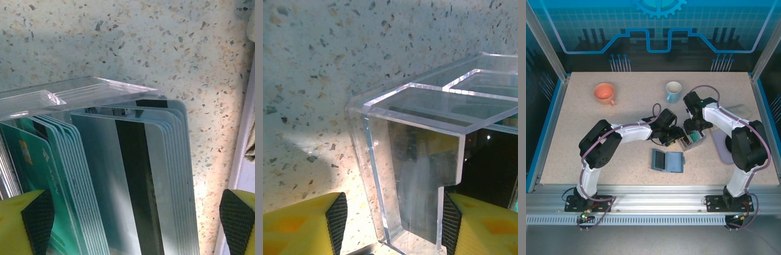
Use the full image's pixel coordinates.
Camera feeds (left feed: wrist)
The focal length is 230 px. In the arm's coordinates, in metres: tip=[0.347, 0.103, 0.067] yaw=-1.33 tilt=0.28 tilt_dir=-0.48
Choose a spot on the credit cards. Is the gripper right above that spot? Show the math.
Credit cards: at (120, 183)
Spot straight below the gripper: (137, 201)
Error right in the image ~ -0.007 m
Error up in the image ~ 0.010 m
Image right, in the arm's axes = (cos(yaw), sin(yaw)) = (cos(-1.33), sin(-1.33)) = (0.238, -0.971)
Image up, in the arm's axes = (-sin(yaw), cos(yaw)) = (0.971, 0.238)
Move = error right * image right + error up * image up = -0.007 * (0.238, -0.971) + 0.010 * (0.971, 0.238) = (0.008, 0.009) m
Target = tip + move = (0.347, 0.103) + (0.008, 0.009) = (0.355, 0.112) m
Length of the move = sqrt(0.008**2 + 0.009**2) = 0.012 m
Lined up (within 0.02 m)? 0.012 < 0.02, so yes
